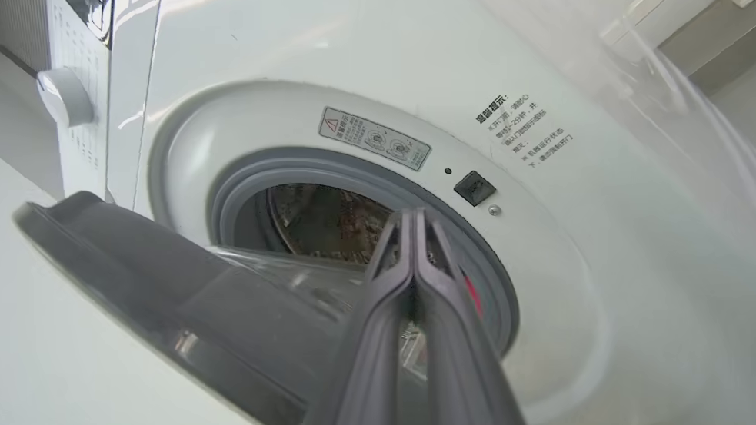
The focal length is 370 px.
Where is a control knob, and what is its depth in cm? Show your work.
Location: (66, 97)
Opposite edges: (51, 69), (79, 125)
Apparent span = √((79 − 51)² + (125 − 69)²) = 63 px
Physical span ≈ 5.2 cm
Depth = focal length × physical span / apparent span = 370 × 5.2 / 63 = 30.5 cm
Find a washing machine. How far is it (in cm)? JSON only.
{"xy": [341, 21], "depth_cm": 20.3}
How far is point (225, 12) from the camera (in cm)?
22.4
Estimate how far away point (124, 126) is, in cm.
32.3
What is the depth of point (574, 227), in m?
0.23
